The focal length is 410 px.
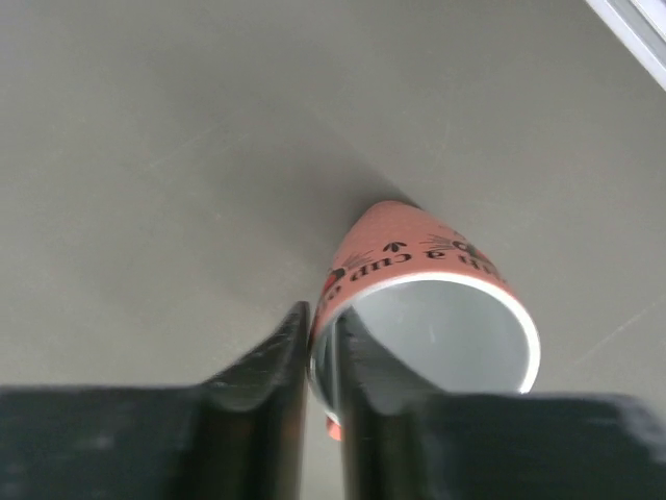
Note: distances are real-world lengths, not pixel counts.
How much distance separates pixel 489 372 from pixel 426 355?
0.083 ft

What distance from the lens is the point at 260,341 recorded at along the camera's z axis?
0.223m

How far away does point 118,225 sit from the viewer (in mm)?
204

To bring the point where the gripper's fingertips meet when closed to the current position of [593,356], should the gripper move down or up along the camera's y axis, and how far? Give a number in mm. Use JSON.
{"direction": "down", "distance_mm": 36}

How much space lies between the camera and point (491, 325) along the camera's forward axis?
0.140m

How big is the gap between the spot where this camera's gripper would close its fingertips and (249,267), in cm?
7.3

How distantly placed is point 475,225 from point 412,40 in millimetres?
88

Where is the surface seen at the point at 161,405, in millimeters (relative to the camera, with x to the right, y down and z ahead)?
(-14, 12, 33)

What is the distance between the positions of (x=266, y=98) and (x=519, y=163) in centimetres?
11.9

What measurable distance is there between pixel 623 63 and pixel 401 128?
3.83 inches

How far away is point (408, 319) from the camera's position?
0.539ft

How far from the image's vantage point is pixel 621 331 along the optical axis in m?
0.214

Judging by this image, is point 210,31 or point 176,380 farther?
point 176,380

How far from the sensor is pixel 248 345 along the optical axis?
0.224 m

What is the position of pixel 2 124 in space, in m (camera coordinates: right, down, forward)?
(-0.155, -0.060, 0.189)

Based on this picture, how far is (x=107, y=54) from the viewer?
177 mm

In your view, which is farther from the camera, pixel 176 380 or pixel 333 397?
pixel 176 380

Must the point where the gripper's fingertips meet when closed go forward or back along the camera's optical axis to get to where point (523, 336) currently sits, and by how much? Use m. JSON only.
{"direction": "back", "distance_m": 0.027}

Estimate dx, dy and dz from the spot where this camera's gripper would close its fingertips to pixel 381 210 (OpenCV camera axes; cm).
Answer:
(2.5, -3.8, 2.7)

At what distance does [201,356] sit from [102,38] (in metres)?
0.163

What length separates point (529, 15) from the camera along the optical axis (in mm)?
167

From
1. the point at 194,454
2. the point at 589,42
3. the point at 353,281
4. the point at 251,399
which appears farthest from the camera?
the point at 589,42

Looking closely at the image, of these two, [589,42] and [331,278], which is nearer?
[331,278]

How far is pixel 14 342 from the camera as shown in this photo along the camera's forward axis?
230mm

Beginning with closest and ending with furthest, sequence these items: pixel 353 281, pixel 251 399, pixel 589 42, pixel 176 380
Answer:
pixel 251 399 → pixel 353 281 → pixel 589 42 → pixel 176 380

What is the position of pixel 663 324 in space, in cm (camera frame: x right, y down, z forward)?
(17.3, 3.7, 21.1)
